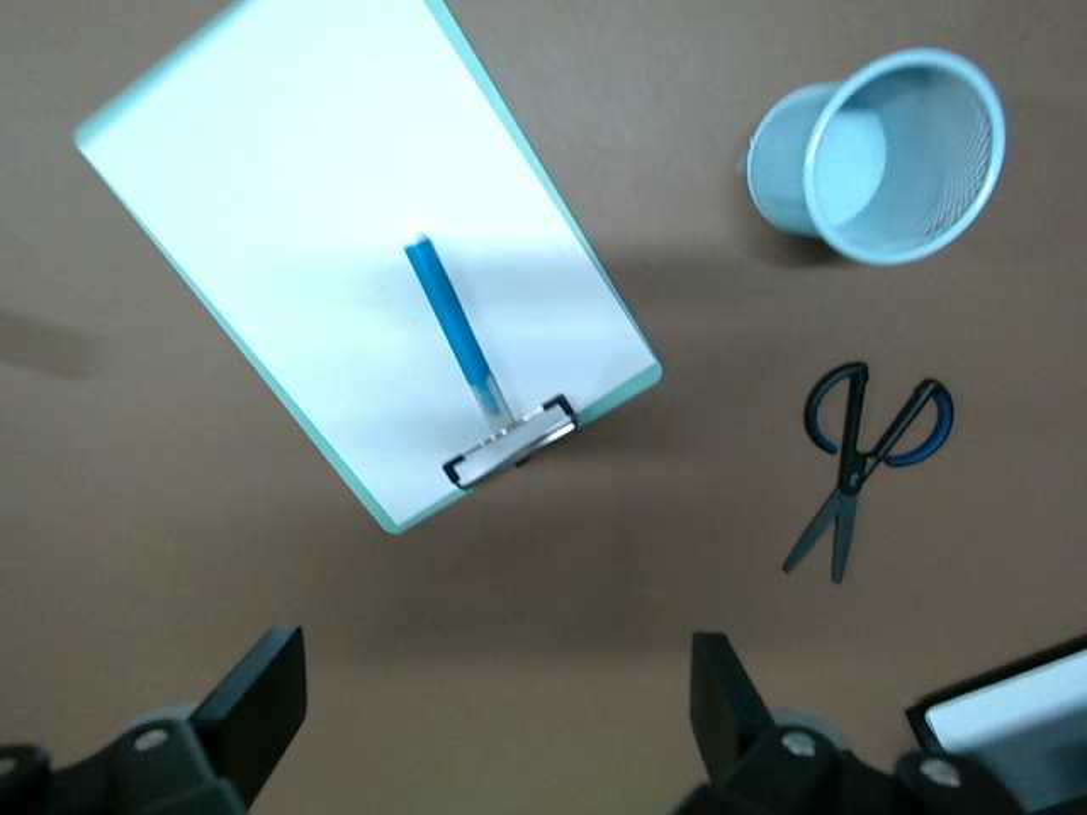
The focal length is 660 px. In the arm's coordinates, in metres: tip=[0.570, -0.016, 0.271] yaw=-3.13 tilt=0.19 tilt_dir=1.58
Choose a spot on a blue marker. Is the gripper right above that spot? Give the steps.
Blue marker: at (428, 267)
Going straight down, the gripper lands at: (526, 376)
Gap right in the image ≈ -0.056 m
Gap up in the image ≈ 0.072 m
Image right, in the arm's axes = (cos(yaw), sin(yaw)) = (cos(-3.13), sin(-3.13)) = (-1.000, -0.012)
Image up, in the arm's axes = (-sin(yaw), cos(yaw)) = (0.012, -1.000)
Move = gap right × image right + gap up × image up = -0.056 × (-1.000, -0.012) + 0.072 × (0.012, -1.000) = (0.057, -0.071) m
Target = tip + move = (0.570, -0.016) + (0.057, -0.071) = (0.627, -0.087) m
Length of the move = √(0.057² + (-0.071)²) = 0.091 m
Lined up (within 0.02 m)? 0.091 ≥ 0.02, so no
